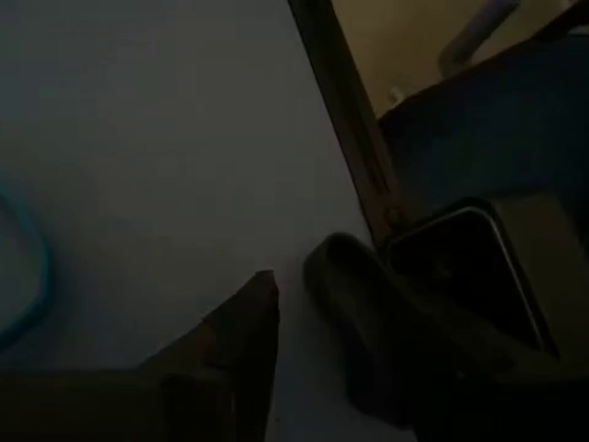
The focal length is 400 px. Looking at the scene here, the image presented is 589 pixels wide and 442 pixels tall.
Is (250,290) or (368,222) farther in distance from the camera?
(368,222)

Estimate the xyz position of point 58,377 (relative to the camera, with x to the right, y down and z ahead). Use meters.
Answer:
(-0.021, 0.014, 0.035)

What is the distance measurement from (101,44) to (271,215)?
0.08 meters

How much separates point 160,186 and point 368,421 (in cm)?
9.8

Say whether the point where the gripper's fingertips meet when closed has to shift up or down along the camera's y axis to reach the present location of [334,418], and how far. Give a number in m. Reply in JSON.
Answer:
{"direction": "down", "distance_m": 0.039}

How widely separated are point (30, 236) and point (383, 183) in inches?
4.52

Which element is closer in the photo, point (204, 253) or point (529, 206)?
point (529, 206)

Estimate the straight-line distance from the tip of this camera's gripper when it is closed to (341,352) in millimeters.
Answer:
27

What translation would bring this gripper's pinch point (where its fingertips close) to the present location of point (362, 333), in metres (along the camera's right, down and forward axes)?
(0.009, 0.013, 0.006)

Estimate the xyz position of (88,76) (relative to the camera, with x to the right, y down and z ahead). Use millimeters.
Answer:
(-67, -47, 130)

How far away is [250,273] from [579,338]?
88 mm

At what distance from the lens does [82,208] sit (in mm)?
117

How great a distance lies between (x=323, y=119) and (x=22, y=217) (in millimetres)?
103

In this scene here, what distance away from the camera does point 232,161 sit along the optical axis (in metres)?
0.14

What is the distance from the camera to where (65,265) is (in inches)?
4.30

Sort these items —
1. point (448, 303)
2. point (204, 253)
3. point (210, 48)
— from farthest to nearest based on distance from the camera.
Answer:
point (210, 48), point (204, 253), point (448, 303)

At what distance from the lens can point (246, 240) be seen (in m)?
0.13

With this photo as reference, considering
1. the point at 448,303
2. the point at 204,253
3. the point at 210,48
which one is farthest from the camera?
the point at 210,48

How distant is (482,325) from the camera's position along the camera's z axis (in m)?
0.07

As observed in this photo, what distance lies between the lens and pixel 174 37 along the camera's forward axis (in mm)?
144

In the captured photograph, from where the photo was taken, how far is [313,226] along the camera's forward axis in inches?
5.38

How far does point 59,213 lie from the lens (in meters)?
0.11

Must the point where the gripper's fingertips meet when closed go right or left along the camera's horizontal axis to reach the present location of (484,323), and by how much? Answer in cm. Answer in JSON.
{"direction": "right", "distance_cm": 2.6}

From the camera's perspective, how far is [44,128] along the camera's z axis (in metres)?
0.12

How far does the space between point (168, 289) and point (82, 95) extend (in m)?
0.07

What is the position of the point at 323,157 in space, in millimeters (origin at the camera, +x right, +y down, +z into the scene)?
(11, -23, 147)
